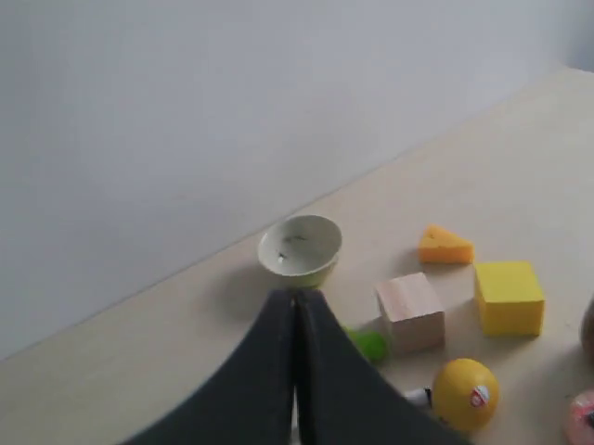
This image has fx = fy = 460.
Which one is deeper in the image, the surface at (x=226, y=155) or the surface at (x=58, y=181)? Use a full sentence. Of the pair the surface at (x=58, y=181) and the surface at (x=226, y=155), the one farther out is the surface at (x=226, y=155).
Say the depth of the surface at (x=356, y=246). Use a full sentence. The surface at (x=356, y=246) has a depth from the camera of 69.8 centimeters.
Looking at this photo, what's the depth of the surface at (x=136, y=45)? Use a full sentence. The picture puts the surface at (x=136, y=45) at a depth of 55.5 centimeters.
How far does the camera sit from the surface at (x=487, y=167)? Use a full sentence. Along the camera's viewing axis, the surface at (x=487, y=167) is 78.5 centimeters out.
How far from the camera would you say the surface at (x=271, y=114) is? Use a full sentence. From the lens, the surface at (x=271, y=114) is about 69.0 centimeters away.
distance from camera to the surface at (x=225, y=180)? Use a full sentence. The camera is separated from the surface at (x=225, y=180) by 70.4 centimeters.
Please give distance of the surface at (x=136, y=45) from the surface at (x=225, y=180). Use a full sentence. Measured point to point, the surface at (x=136, y=45) and the surface at (x=225, y=180) are 23.1 centimeters apart.
